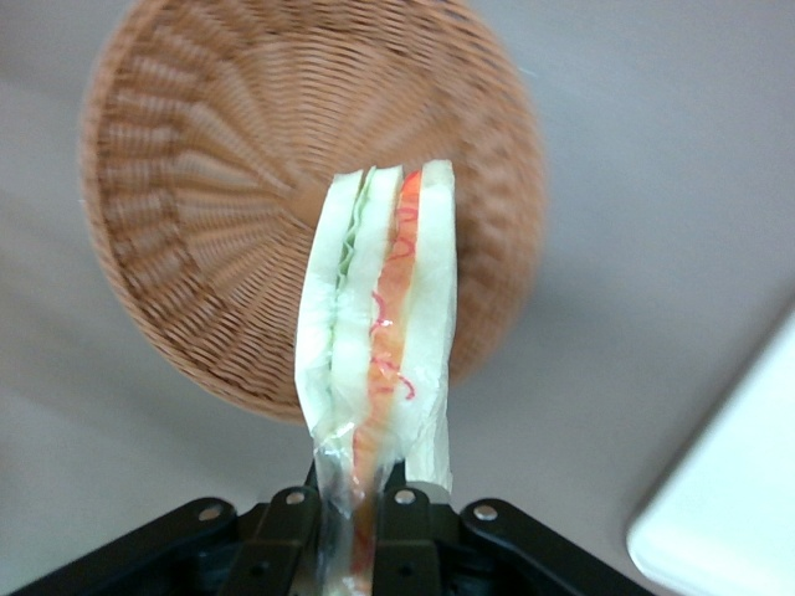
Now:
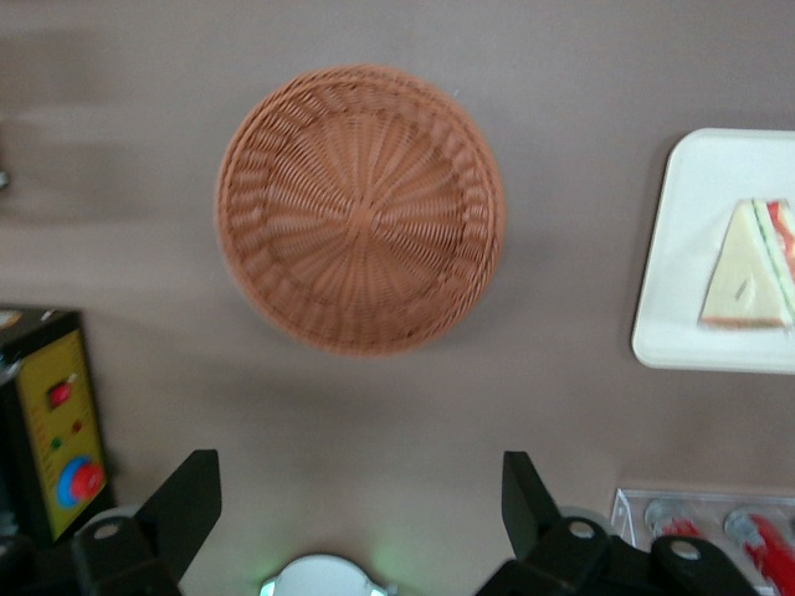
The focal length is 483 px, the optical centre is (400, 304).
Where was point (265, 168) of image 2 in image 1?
[199, 71]
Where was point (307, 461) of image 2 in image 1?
[132, 497]
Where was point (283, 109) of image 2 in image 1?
out of view
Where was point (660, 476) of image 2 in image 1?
out of view
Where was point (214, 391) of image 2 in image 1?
[36, 358]
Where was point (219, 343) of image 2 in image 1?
[63, 297]
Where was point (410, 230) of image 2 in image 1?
hidden
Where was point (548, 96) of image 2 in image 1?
[665, 137]
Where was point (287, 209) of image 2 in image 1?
[213, 148]
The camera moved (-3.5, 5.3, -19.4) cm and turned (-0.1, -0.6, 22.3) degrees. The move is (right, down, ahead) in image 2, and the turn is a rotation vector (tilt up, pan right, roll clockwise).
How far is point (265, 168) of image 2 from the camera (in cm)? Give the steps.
Same point in image 1: (199, 71)
Lens distortion: small
Without the rotation = (199, 71) rotated by (0.1, 0.6, -22.3) degrees = (132, 164)
Shift in x = 132 - 265 = -133 px
Pixels from centre = 132 - 400 = -268 px
Depth = (focal length * move right - pixels from centre * move ahead) / shift = (483 * (-3.5) - (-268) * (-19.4)) / (-133) = (-1690.5 - 5199.2) / (-133) = -6889.7 / (-133) = 51.8 cm
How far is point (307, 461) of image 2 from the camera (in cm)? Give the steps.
Same point in image 1: (132, 497)
Lens distortion: small
Without the rotation = (132, 497) rotated by (0.1, 0.6, -22.3) degrees = (231, 581)
Shift in y = 581 - 461 = 120 px
Pixels from centre = 581 - 304 = 277 px
Depth = (focal length * move down - pixels from centre * move ahead) / shift = (483 * 5.3 - 277 * (-19.4)) / 120 = (2559.9 - (-5373.8)) / 120 = 7933.7 / 120 = 66.1 cm
